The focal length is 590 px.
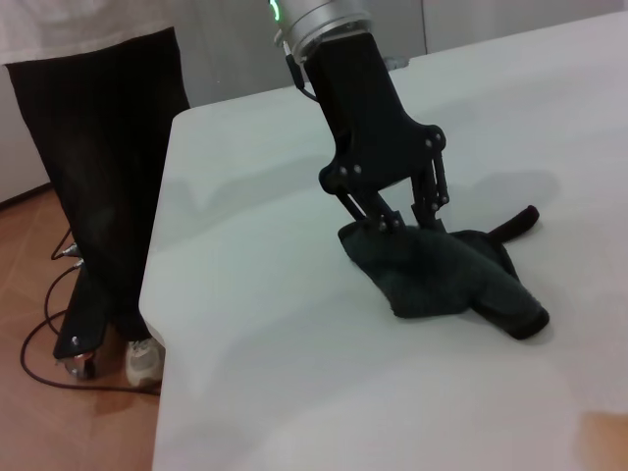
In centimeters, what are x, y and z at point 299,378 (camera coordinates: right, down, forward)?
(-1.2, 8.2, 34.5)

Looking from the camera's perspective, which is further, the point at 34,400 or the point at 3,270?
the point at 3,270

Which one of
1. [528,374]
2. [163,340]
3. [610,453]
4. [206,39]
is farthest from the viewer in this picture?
[206,39]

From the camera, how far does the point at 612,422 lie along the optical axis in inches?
11.24

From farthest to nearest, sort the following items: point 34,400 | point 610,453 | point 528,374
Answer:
point 34,400
point 528,374
point 610,453

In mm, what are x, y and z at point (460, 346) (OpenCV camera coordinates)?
(80, 63, 342)

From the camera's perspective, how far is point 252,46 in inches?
74.31

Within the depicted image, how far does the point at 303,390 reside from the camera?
33.7 centimetres

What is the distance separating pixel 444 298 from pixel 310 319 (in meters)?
0.087

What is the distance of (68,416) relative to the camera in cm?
140.7

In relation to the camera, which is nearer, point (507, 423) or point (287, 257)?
point (507, 423)

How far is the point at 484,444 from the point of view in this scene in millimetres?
289

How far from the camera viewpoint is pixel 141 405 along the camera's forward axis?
1391 mm

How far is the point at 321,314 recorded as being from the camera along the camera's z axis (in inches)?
15.23

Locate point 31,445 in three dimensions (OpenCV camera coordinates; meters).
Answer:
(-0.653, 0.473, 1.355)

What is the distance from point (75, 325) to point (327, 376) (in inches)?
51.48

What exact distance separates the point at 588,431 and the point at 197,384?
212 mm

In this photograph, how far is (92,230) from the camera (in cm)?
141.4

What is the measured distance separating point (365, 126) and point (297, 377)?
15.2cm

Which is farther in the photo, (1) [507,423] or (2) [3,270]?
(2) [3,270]

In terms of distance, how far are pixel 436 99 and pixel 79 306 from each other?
122.3cm

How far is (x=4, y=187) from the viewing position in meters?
2.224

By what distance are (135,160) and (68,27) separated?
0.371 meters
